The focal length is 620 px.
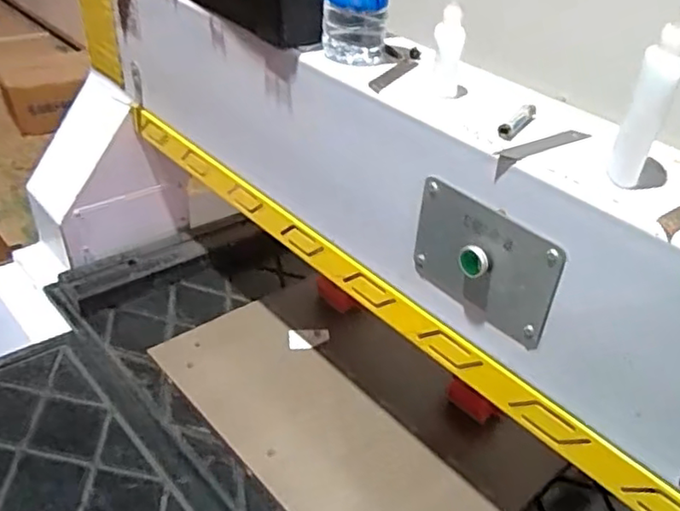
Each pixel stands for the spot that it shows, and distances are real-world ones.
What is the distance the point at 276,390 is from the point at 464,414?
268 mm

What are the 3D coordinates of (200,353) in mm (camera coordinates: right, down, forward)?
(-201, 143, 928)

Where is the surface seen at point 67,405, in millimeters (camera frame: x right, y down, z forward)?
(-360, 200, 861)

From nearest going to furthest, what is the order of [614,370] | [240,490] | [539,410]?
1. [614,370]
2. [539,410]
3. [240,490]

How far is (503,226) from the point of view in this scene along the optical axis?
50.8cm

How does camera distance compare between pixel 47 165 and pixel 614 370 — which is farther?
pixel 47 165

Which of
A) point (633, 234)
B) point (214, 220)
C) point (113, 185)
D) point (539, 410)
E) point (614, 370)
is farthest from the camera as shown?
point (214, 220)

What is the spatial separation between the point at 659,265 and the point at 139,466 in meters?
0.65

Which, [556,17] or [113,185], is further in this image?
[556,17]

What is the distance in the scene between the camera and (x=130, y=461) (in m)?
0.80

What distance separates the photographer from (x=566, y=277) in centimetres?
48.1

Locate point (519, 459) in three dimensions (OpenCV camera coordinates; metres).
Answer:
(0.236, 0.267, 0.796)

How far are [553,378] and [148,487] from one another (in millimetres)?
507

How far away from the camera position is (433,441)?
874 mm

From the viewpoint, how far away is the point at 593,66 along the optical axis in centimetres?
178.2

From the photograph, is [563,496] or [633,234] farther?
[563,496]

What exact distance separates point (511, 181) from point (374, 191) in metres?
0.19

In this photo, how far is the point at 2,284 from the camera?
113.6 cm

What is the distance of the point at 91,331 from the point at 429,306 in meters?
0.59

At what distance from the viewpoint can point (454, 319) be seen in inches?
23.78

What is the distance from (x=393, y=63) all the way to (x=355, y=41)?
4.9 centimetres

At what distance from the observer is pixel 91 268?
3.377ft

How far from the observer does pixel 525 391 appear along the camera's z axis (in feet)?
1.84
